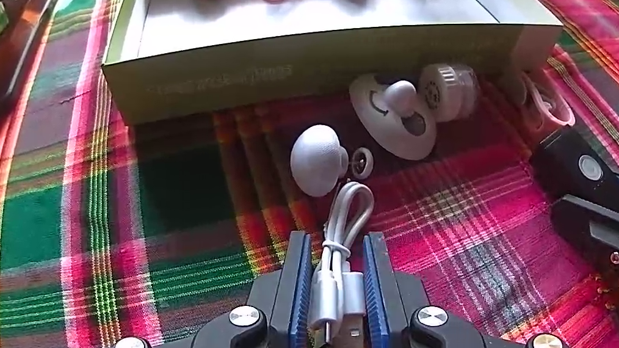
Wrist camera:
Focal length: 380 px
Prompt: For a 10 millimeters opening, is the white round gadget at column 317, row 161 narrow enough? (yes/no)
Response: no

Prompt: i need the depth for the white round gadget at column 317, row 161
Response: ~0.129 meters

